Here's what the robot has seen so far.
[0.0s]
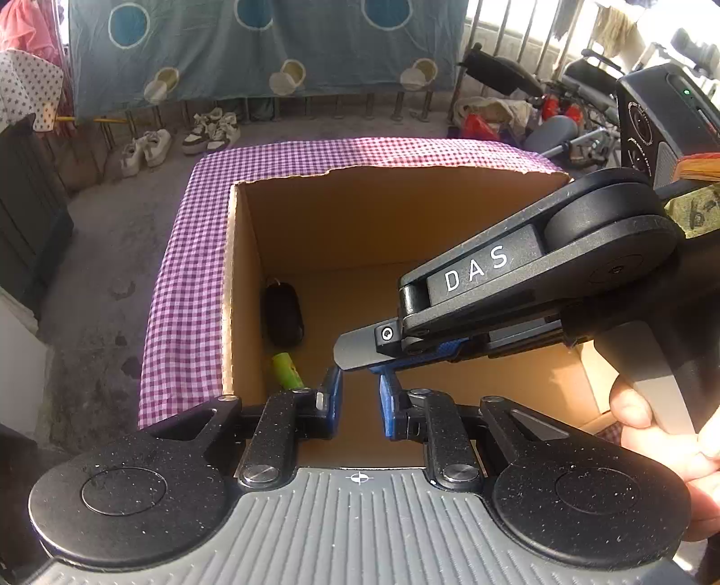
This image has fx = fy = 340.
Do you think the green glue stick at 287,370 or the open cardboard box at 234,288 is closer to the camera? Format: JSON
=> {"estimate": "open cardboard box"}
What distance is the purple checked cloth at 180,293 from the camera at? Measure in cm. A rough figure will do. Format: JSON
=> {"estimate_cm": 28}
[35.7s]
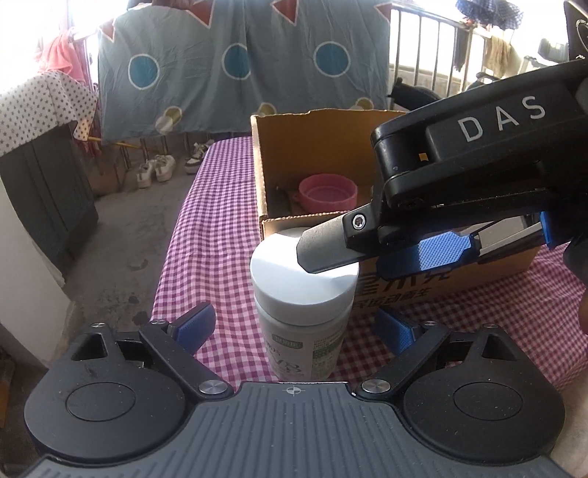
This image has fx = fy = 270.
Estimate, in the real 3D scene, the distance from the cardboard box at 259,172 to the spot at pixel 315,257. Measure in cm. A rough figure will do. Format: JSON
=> {"estimate_cm": 10}
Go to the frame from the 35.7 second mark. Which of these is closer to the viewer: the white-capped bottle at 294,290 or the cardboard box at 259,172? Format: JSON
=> {"estimate": "white-capped bottle"}
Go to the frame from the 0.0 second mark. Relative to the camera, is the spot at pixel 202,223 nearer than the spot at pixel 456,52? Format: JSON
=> {"estimate": true}
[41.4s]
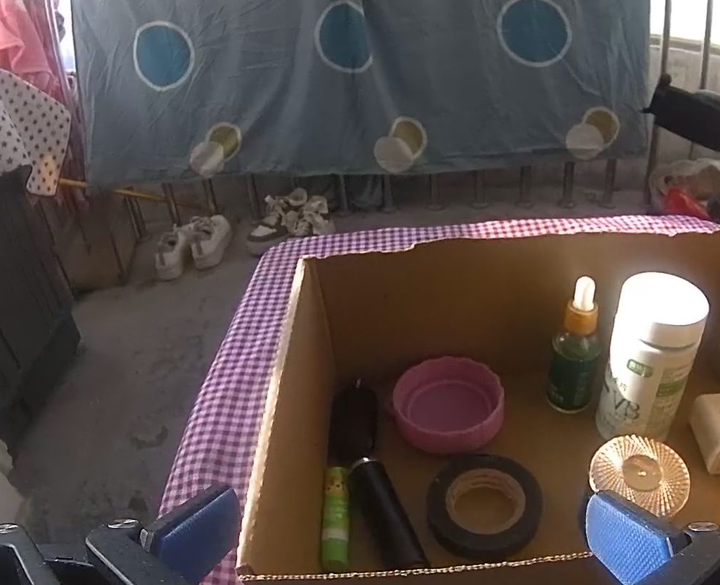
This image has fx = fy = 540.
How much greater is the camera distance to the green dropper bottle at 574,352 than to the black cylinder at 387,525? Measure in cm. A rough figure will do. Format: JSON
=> {"estimate_cm": 4}
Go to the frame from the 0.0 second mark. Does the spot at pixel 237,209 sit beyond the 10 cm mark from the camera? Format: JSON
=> {"estimate": true}
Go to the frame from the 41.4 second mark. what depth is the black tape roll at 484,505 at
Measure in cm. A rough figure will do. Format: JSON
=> {"estimate_cm": 27}
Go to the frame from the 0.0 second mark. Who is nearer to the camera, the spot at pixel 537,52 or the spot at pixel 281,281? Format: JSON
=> {"estimate": "spot at pixel 281,281"}
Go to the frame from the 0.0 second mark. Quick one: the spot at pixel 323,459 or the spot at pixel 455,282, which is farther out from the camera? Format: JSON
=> {"estimate": "spot at pixel 323,459"}
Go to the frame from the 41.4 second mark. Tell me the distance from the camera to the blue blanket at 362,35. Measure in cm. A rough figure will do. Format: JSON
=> {"estimate_cm": 131}
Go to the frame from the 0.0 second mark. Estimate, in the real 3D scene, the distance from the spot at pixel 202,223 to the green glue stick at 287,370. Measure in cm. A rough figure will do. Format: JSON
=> {"estimate_cm": 20}
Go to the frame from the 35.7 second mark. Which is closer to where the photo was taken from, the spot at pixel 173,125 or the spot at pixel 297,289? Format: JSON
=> {"estimate": "spot at pixel 297,289"}
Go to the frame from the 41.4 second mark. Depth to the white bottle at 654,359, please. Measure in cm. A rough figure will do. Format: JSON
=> {"estimate_cm": 25}
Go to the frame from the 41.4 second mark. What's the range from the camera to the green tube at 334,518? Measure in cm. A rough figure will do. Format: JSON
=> {"estimate_cm": 27}
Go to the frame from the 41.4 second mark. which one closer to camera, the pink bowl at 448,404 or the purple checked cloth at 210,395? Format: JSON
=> {"estimate": "pink bowl"}
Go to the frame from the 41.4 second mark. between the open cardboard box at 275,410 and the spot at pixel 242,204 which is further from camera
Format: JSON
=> {"estimate": "spot at pixel 242,204"}
